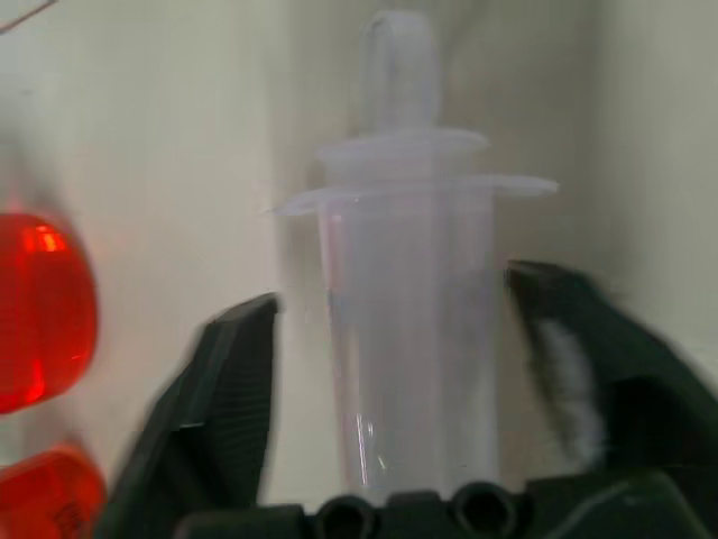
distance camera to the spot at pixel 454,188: 3 in.
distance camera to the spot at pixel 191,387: 3 in.
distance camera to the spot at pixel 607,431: 3 in.
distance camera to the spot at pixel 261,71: 5 in.
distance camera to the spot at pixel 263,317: 4 in.
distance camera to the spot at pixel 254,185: 5 in.
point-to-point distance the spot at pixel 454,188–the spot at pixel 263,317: 2 in.
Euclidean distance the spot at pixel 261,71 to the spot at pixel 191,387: 4 in.
